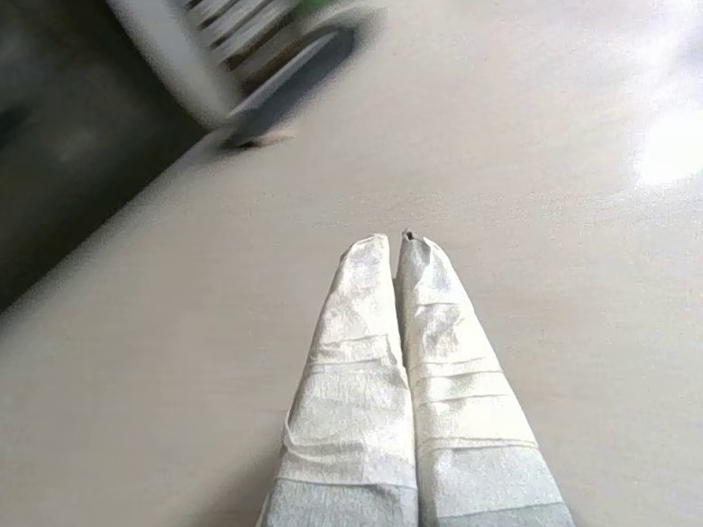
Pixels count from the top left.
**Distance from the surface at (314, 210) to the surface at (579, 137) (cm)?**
22.1 cm

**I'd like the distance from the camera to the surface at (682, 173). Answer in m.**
0.439 m

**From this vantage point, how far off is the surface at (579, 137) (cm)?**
47.0 cm

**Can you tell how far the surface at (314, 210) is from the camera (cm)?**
49.8 cm

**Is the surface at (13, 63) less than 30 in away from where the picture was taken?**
yep

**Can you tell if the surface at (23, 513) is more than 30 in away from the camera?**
nope

